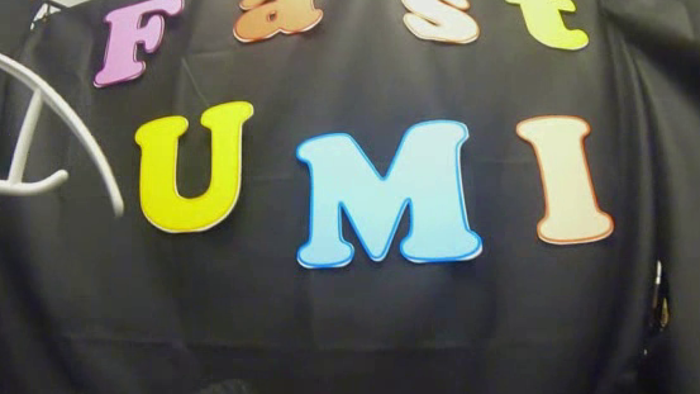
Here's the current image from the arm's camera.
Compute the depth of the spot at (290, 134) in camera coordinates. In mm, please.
838mm.
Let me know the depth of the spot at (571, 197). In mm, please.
740mm.
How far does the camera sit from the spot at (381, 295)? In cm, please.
71.5cm.
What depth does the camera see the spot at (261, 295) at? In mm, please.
732mm.
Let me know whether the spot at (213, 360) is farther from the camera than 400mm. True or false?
True.
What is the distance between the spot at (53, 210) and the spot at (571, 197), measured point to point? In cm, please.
119.3cm.
